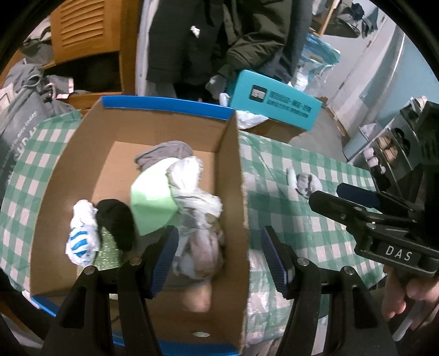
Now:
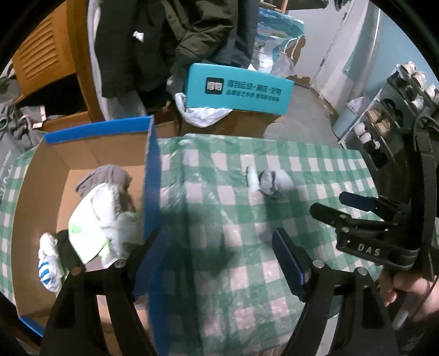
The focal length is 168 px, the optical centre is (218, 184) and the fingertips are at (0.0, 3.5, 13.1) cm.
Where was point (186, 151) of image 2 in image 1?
[241, 145]
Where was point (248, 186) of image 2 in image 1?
[288, 184]
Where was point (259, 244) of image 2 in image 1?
[295, 233]
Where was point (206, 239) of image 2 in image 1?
[258, 223]
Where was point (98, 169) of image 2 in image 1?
[170, 143]
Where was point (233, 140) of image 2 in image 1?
[277, 144]
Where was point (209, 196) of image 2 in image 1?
[260, 187]
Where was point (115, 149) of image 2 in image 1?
[182, 130]
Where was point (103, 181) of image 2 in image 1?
[173, 156]
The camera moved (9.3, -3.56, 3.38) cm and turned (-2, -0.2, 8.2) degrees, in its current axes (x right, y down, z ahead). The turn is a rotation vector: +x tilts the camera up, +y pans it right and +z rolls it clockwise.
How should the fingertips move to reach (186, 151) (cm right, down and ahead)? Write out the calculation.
Same point in image 1: (241, 145)
Lens distortion: small
Without the rotation = (241, 145) rotated by (2, 0.2, -8.2) degrees = (236, 136)
Shift in x = 236 - 186 = 50 px
Pixels from centre = 236 - 218 = 18 px
Depth = (focal length · move right - pixels from centre · move ahead) / shift = (168 · 9.3 - 18 · 3.38) / 50 = (1562.4 - 60.84) / 50 = 1501.56 / 50 = 30.0 cm
Right of the camera ≈ -5.9 cm
Down from the camera ≈ -6.1 cm
Offset = (right, down, depth) - fingertips = (-5.9, -6.1, 30.0) - (0.0, 3.5, 13.1) = (-5.9, -9.6, 16.9) cm
Between the fingers? no
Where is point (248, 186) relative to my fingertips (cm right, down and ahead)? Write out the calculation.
Same point in image 1: (288, 184)
Lens distortion: too large to triangulate
Estimated depth ≈ 30.3 cm
Right of the camera = (x - centre x) · depth / focal length = (248 - 218) · 30.3 / 168 = 5.4 cm
Down from the camera = (y - centre y) · depth / focal length = (186 - 184) · 30.3 / 168 = 0.4 cm
Offset = (right, down, depth) - fingertips = (5.4, 0.4, 30.3) - (0.0, 3.5, 13.1) = (5.4, -3.1, 17.2) cm
Between the fingers? no
